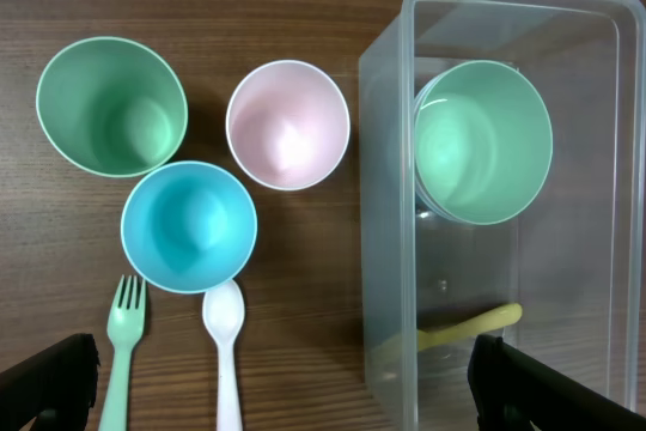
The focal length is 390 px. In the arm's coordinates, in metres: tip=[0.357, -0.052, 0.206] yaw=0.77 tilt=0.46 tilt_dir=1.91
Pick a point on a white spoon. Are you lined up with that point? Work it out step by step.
White spoon: pixel (221, 303)
Where the gripper would land: (236, 264)
Error right in the picture ≈ -0.006 m
Error up in the picture ≈ -0.043 m
Picture right, in the arm's axes = (cos(yaw), sin(yaw)) = (cos(0.77), sin(0.77)) = (0.718, 0.696)
Picture up, in the arm's axes = (-sin(yaw), cos(yaw)) = (-0.696, 0.718)
Move = error right × picture right + error up × picture up = -0.006 × (0.718, 0.696) + (-0.043) × (-0.696, 0.718) = (0.026, -0.035) m
Goal = tip + move = (0.357, -0.052) + (0.026, -0.035) = (0.383, -0.087) m
Distance to move = √(0.026² + (-0.035)²) = 0.044 m
Lined up (within 0.02 m)? 0.044 ≥ 0.02, so no
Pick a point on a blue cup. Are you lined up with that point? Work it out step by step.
Blue cup: pixel (190, 220)
Where the gripper would land: (236, 264)
Error right in the picture ≈ -0.029 m
Error up in the picture ≈ 0.021 m
Picture right, in the arm's axes = (cos(yaw), sin(yaw)) = (cos(0.77), sin(0.77)) = (0.718, 0.696)
Picture up, in the arm's axes = (-sin(yaw), cos(yaw)) = (-0.696, 0.718)
Move = error right × picture right + error up × picture up = -0.029 × (0.718, 0.696) + 0.021 × (-0.696, 0.718) = (-0.035, -0.005) m
Goal = tip + move = (0.357, -0.052) + (-0.035, -0.005) = (0.322, -0.057) m
Distance to move = √((-0.035)² + (-0.005)²) = 0.035 m
Lined up (within 0.02 m)? 0.035 ≥ 0.02, so no
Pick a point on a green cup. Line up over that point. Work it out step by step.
Green cup: pixel (482, 120)
Where the gripper would land: (236, 264)
Error right in the picture ≈ 0.212 m
Error up in the picture ≈ 0.108 m
Picture right, in the arm's axes = (cos(yaw), sin(yaw)) = (cos(0.77), sin(0.77)) = (0.718, 0.696)
Picture up, in the arm's axes = (-sin(yaw), cos(yaw)) = (-0.696, 0.718)
Move = error right × picture right + error up × picture up = 0.212 × (0.718, 0.696) + 0.108 × (-0.696, 0.718) = (0.077, 0.225) m
Goal = tip + move = (0.357, -0.052) + (0.077, 0.225) = (0.434, 0.173) m
Distance to move = √(0.077² + 0.225²) = 0.238 m
Lined up before the move (within 0.02 m)? 0.238 ≥ 0.02, so no
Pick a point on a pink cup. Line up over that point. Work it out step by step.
Pink cup: pixel (288, 123)
Where the gripper would land: (236, 264)
Error right in the picture ≈ 0.047 m
Error up in the picture ≈ 0.099 m
Picture right, in the arm's axes = (cos(yaw), sin(yaw)) = (cos(0.77), sin(0.77)) = (0.718, 0.696)
Picture up, in the arm's axes = (-sin(yaw), cos(yaw)) = (-0.696, 0.718)
Move = error right × picture right + error up × picture up = 0.047 × (0.718, 0.696) + 0.099 × (-0.696, 0.718) = (-0.035, 0.104) m
Goal = tip + move = (0.357, -0.052) + (-0.035, 0.104) = (0.322, 0.052) m
Distance to move = √((-0.035)² + 0.104²) = 0.110 m
Lined up before the move (within 0.02 m)? 0.110 ≥ 0.02, so no
